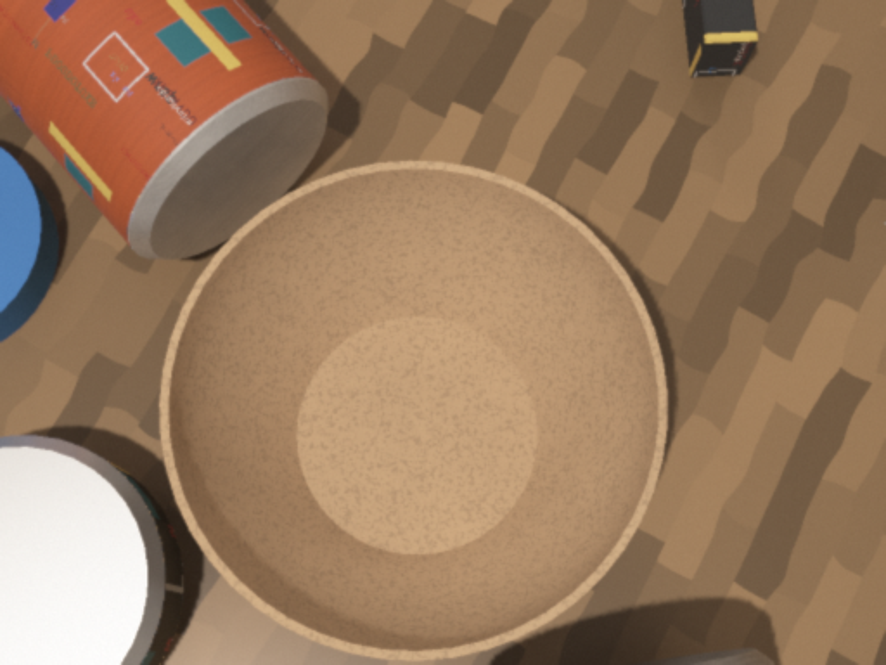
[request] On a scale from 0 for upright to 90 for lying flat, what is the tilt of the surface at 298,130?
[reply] 0 degrees
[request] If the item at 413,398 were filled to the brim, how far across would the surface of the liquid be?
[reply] 129 millimetres
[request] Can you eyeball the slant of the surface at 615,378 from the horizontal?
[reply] 64 degrees
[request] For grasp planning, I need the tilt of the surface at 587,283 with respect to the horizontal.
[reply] 69 degrees
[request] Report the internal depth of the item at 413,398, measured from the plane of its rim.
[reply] 54 millimetres
